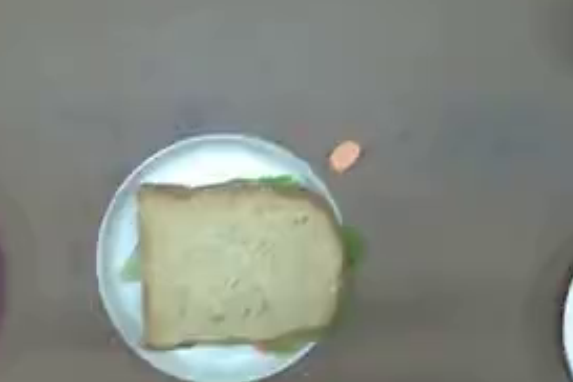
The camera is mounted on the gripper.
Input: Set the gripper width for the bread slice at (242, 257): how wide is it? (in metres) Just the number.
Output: 0.138
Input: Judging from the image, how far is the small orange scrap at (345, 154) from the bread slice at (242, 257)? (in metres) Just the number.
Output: 0.121
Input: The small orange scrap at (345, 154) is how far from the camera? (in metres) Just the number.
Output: 0.607
